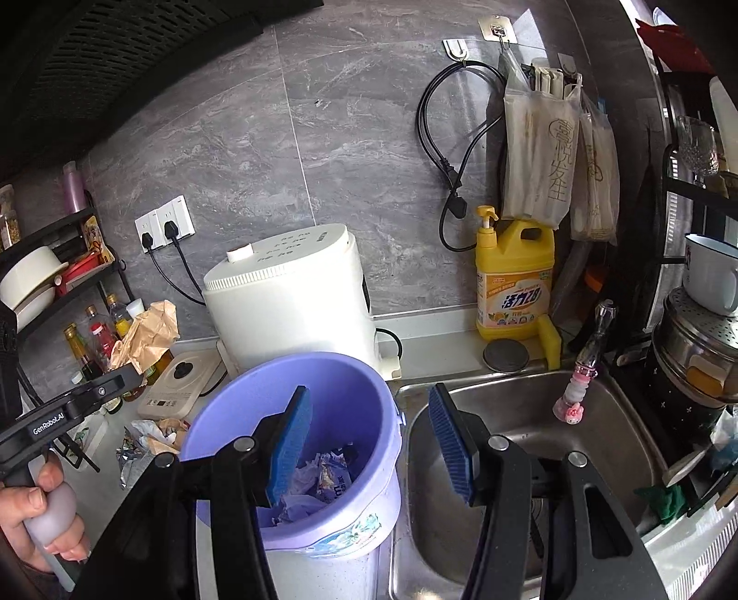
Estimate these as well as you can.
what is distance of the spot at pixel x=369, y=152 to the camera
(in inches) Approx. 16.3 inches
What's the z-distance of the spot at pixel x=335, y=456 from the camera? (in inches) Approx. 11.6 inches
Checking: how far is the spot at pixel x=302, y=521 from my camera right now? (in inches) Approx. 5.1 inches
